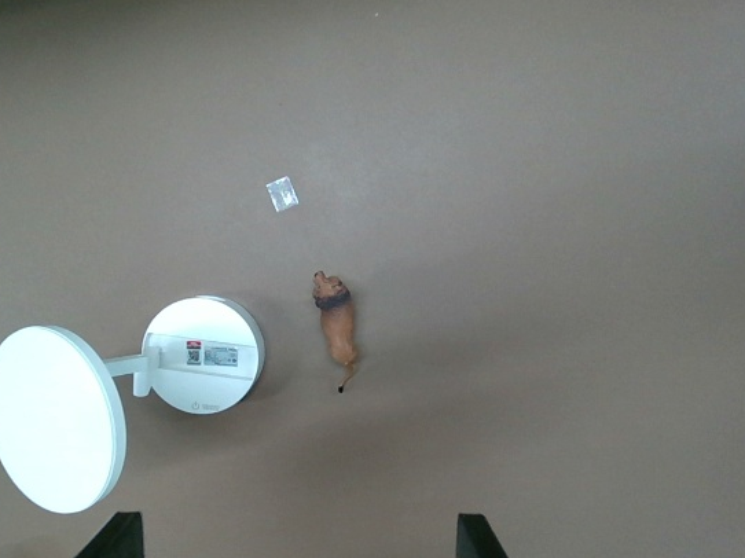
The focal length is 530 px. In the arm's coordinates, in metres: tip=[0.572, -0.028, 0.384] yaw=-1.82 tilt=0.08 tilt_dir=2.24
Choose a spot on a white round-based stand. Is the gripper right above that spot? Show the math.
White round-based stand: at (54, 408)
Spot straight below the gripper: (342, 334)
Offset right in the picture ≈ -0.167 m
Offset up in the picture ≈ -0.008 m
Picture right, in the arm's axes = (cos(yaw), sin(yaw)) = (cos(-1.82), sin(-1.82)) = (-0.247, -0.969)
Picture up, in the arm's axes = (-sin(yaw), cos(yaw)) = (0.969, -0.247)
Move = offset right × picture right + offset up × picture up = -0.167 × (-0.247, -0.969) + (-0.008) × (0.969, -0.247) = (0.033, 0.164) m
Target = tip + move = (0.572, -0.028) + (0.033, 0.164) = (0.605, 0.136) m
Length of the move = √(0.033² + 0.164²) = 0.167 m
Lined up (within 0.02 m)? 0.167 ≥ 0.02, so no
